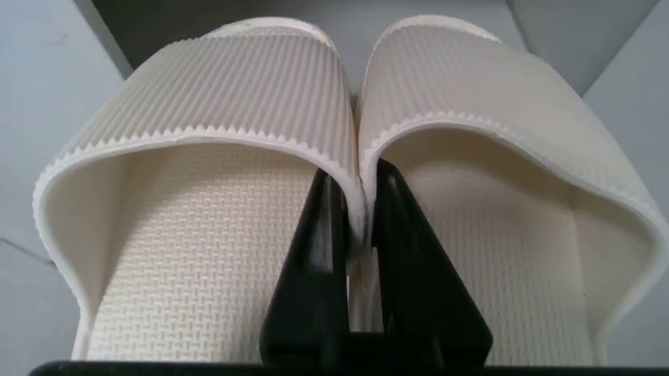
What is the depth value of point (88, 179)? Use a full sentence.
The distance from the camera to point (88, 179) comes out to 112 millimeters.
How far does point (224, 310) sit from point (158, 335)? Use a full sentence.
The vector from point (158, 335) to point (224, 310) has a length of 28 millimeters.
How far back from the lens is point (139, 271)? Use a full sentence.
Relative to the camera, point (139, 271) sits at a depth of 126 millimeters.
distance camera point (182, 200)
Use a full sentence.
The z-distance from the camera to point (182, 200) is 125 millimeters.
If I'm looking through this camera, how far away is point (158, 335)? Use a full sentence.
The depth at point (158, 335) is 116 millimeters.
What's the distance from my viewpoint to point (224, 310)? Use a full sentence.
The distance from the camera to point (224, 310) comes out to 109 millimeters.
Is point (88, 255) less than 200 millimeters out from the lens?
Yes.
What depth does the camera see point (206, 261) at? Use a full sentence.
The range from the camera to point (206, 261) is 120 millimeters.
